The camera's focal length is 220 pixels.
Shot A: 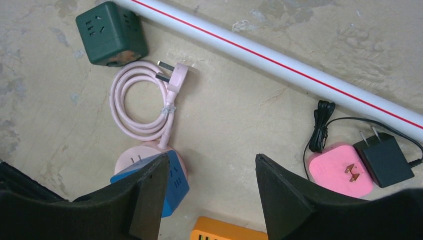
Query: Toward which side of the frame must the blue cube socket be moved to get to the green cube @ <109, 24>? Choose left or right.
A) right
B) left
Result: B) left
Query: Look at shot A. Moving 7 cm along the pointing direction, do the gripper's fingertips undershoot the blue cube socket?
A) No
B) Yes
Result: A) No
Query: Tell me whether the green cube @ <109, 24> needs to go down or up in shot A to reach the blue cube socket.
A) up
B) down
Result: B) down
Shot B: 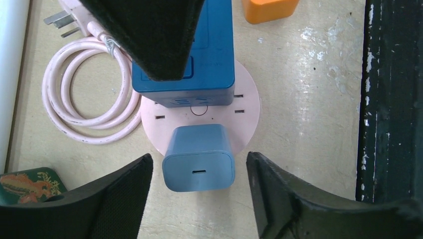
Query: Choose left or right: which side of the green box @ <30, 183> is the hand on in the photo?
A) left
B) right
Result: B) right
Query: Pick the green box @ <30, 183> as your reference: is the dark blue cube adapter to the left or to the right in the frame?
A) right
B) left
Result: A) right
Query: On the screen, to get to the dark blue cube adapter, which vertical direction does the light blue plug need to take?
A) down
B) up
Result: B) up
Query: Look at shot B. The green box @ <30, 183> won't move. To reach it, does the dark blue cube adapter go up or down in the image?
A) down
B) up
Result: A) down
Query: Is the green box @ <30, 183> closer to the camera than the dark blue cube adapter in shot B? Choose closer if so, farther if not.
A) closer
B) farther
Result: B) farther
